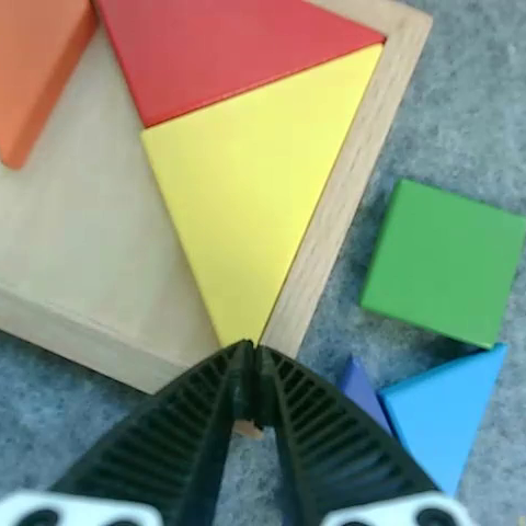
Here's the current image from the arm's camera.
Looking at the green square, how wide is it?
a: 2 cm b: 8 cm c: 4 cm
Answer:
c: 4 cm
Please report the distance between the lens and the blue triangle @ (434,408).
a: 26 cm b: 12 cm
Answer:
b: 12 cm
Looking at this photo, what's the depth of the yellow triangle @ (242,164)?
a: 8 cm b: 21 cm c: 36 cm d: 13 cm
Answer:
d: 13 cm
